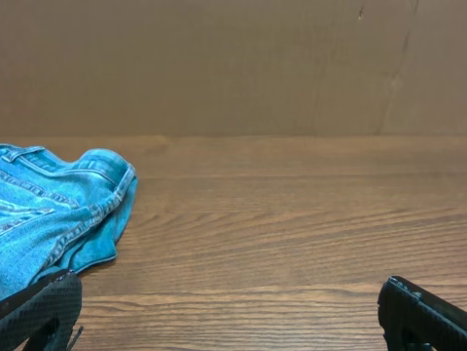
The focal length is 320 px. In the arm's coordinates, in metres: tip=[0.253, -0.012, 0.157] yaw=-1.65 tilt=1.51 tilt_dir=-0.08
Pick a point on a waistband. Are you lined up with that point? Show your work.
Waistband: at (100, 161)
Where the gripper would land if lowered straight down: below the image
Error right in the image ≈ -0.149 m
Error up in the image ≈ 0.259 m
Image right, in the arm's axes = (cos(yaw), sin(yaw)) = (cos(-1.65), sin(-1.65)) = (-0.079, -0.997)
Image up, in the arm's axes = (-sin(yaw), cos(yaw)) = (0.997, -0.079)
Move = error right × image right + error up × image up = -0.149 × (-0.079, -0.997) + 0.259 × (0.997, -0.079) = (0.270, 0.128) m
Goal = tip + move = (0.253, -0.012) + (0.270, 0.128) = (0.523, 0.116) m
Distance to move = √(0.270² + 0.128²) = 0.299 m
Lined up (within 0.02 m)? 0.299 ≥ 0.02, so no
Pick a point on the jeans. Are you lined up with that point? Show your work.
Jeans: at (24, 211)
Where the gripper would land if lowered straight down: below the image
Error right in the image ≈ -0.198 m
Error up in the image ≈ 0.182 m
Image right, in the arm's axes = (cos(yaw), sin(yaw)) = (cos(-1.65), sin(-1.65)) = (-0.079, -0.997)
Image up, in the arm's axes = (-sin(yaw), cos(yaw)) = (0.997, -0.079)
Move = error right × image right + error up × image up = -0.198 × (-0.079, -0.997) + 0.182 × (0.997, -0.079) = (0.197, 0.183) m
Goal = tip + move = (0.253, -0.012) + (0.197, 0.183) = (0.450, 0.171) m
Distance to move = √(0.197² + 0.183²) = 0.269 m
Lined up (within 0.02 m)? 0.269 ≥ 0.02, so no
